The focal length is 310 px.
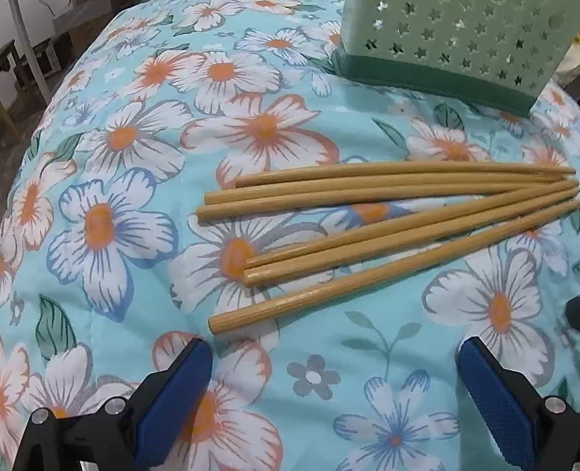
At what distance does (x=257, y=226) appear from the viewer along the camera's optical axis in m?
0.128

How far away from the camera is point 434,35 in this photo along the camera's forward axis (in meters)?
0.162

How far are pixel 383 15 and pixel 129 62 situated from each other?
19.5 cm

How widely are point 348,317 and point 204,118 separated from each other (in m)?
0.123

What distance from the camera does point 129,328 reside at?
0.103m

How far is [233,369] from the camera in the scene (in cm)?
10.0

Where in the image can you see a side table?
(21, 33)

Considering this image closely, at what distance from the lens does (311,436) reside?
0.291 ft

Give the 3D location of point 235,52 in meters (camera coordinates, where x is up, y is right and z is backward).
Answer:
(0.128, -0.042, -0.189)

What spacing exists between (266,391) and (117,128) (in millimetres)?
152

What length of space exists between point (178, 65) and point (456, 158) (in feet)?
0.618

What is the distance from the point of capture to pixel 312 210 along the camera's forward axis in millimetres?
133

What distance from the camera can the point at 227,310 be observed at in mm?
110

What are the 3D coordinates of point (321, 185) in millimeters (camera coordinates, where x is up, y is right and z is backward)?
(23, 14, -137)

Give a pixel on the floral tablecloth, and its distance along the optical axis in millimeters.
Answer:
(123, 219), 122 millimeters

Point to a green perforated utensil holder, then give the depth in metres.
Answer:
(456, 32), 0.157 metres

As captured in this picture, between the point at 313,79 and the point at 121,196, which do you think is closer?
the point at 121,196

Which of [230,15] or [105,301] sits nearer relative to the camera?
[105,301]

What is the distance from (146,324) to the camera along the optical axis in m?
0.105

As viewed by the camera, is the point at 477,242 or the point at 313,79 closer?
the point at 477,242
